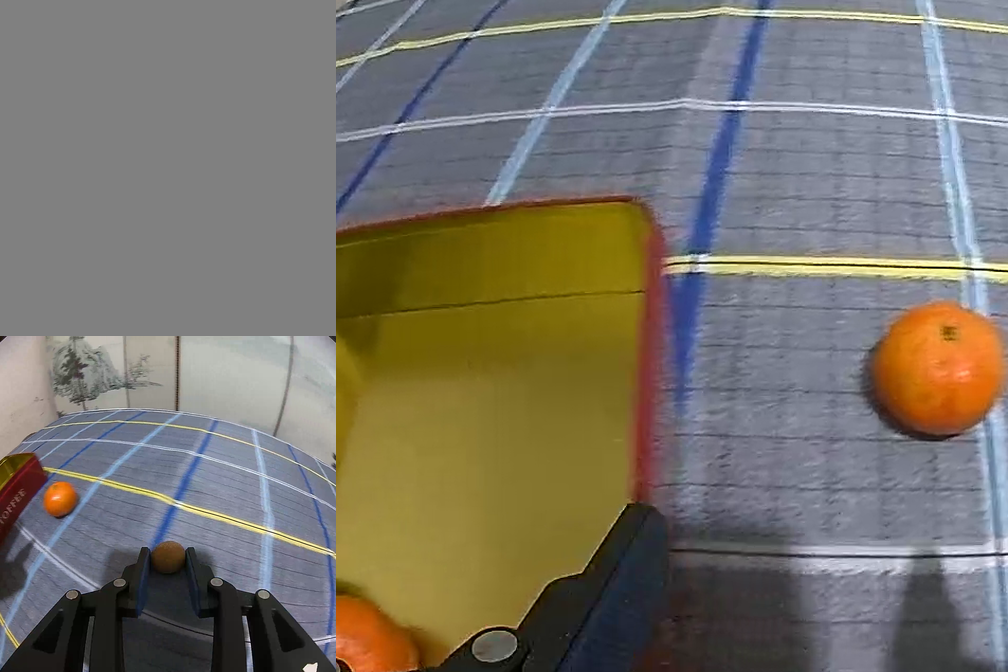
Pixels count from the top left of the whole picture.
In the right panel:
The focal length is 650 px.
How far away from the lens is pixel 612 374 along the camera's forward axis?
22.3 centimetres

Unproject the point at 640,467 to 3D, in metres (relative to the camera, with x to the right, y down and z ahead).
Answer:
(-0.008, 0.030, 0.147)

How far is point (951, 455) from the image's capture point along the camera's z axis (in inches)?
7.27

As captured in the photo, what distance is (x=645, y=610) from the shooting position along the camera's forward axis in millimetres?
101

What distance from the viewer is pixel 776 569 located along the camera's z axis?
0.175 meters

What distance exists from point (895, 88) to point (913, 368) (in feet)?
0.632

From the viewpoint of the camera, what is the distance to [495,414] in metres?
0.222

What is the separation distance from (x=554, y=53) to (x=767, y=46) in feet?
0.435

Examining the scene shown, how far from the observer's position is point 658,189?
278mm

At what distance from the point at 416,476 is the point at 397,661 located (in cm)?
6.9

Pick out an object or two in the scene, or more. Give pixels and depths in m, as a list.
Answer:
- plaid cloth (857, 134): 0.283 m
- tin (454, 262): 0.231 m

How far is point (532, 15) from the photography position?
419 millimetres

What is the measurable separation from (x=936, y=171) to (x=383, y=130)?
1.036ft

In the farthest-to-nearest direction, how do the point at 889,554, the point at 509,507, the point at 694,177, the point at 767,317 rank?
1. the point at 694,177
2. the point at 767,317
3. the point at 509,507
4. the point at 889,554

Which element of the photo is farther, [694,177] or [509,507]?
[694,177]

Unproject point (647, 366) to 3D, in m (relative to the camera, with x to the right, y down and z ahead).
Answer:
(-0.006, 0.008, 0.163)

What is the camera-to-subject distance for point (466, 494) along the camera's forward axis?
206 millimetres

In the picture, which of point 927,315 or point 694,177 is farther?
point 694,177
